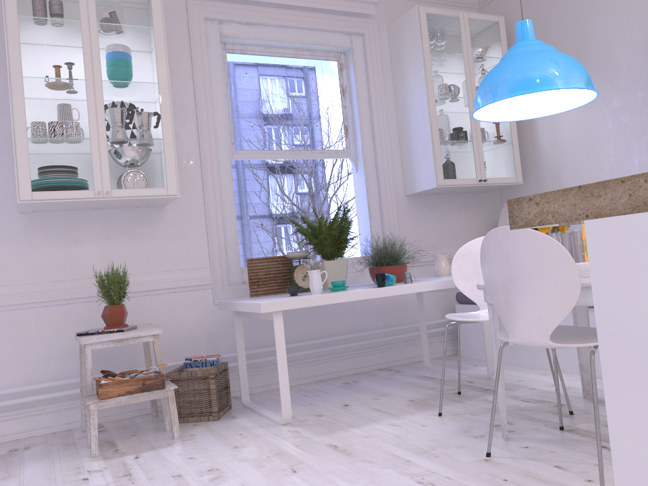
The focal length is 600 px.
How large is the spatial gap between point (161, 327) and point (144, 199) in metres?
0.75

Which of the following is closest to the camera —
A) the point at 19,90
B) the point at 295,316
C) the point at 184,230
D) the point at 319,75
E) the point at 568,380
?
the point at 19,90

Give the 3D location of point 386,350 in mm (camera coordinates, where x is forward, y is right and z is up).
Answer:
(4348, 453, -781)

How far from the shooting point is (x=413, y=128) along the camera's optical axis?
4.39m

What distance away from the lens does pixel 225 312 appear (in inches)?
152

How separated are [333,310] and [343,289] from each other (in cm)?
92

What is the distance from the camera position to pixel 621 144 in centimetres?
393

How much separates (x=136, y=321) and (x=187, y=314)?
0.31m

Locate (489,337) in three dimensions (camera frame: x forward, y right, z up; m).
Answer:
(3.56, 0.98, -0.56)

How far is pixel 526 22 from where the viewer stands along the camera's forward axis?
2.77 meters

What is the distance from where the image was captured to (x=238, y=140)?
415 cm

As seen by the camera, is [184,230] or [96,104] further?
[184,230]

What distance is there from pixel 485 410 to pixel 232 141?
2399 millimetres

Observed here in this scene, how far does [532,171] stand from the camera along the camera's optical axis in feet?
15.2

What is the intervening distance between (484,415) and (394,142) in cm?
235

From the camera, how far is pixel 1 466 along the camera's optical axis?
2746 millimetres

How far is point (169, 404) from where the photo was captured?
293cm

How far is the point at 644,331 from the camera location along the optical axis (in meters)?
0.70

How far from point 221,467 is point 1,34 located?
272 cm

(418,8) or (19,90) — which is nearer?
(19,90)

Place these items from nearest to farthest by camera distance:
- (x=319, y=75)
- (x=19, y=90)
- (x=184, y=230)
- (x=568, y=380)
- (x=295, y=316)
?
(x=19, y=90) → (x=568, y=380) → (x=184, y=230) → (x=295, y=316) → (x=319, y=75)

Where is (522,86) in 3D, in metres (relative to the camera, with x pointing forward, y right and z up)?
(2.56, 0.85, 0.67)
